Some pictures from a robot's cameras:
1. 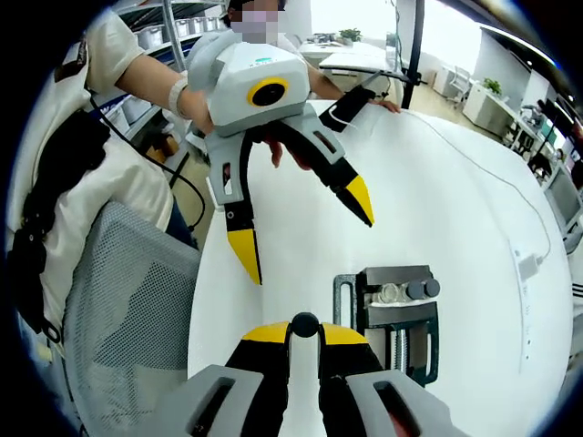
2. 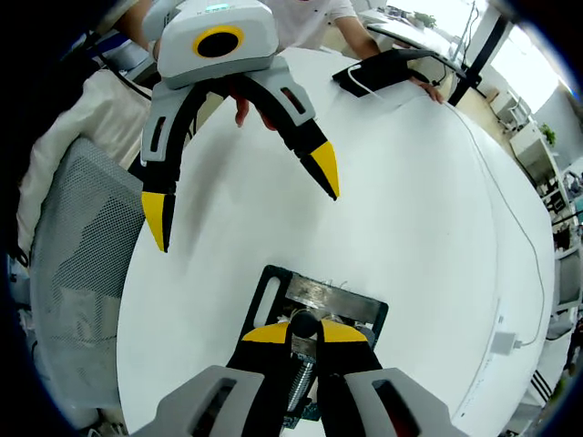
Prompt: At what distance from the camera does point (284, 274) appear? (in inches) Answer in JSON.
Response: {"answer_in": 7.2}

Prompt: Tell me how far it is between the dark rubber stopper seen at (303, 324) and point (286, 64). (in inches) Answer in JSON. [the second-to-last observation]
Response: {"answer_in": 6.6}

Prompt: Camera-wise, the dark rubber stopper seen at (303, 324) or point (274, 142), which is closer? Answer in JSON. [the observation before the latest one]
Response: {"answer": "dark rubber stopper seen at (303, 324)"}

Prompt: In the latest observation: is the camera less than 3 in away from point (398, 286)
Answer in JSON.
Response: {"answer": false}

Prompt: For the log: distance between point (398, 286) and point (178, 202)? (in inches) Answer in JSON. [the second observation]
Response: {"answer_in": 11.1}

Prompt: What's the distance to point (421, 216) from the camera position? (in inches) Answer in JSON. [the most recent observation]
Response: {"answer_in": 8.4}

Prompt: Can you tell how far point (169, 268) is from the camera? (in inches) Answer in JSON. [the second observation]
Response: {"answer_in": 7.3}

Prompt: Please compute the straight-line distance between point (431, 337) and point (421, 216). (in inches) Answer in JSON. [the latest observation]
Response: {"answer_in": 6.2}

